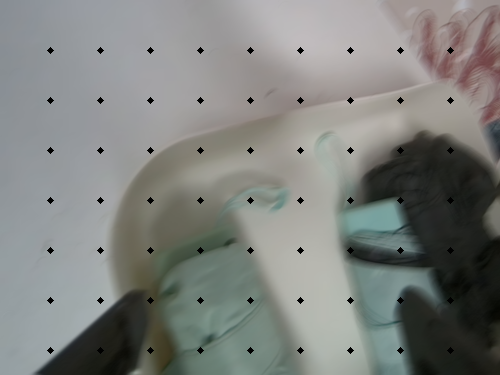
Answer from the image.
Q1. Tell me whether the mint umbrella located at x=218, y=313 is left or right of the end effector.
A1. left

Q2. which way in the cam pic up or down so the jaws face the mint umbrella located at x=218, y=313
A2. down

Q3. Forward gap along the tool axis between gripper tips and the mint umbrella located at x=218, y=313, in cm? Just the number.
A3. 3.1

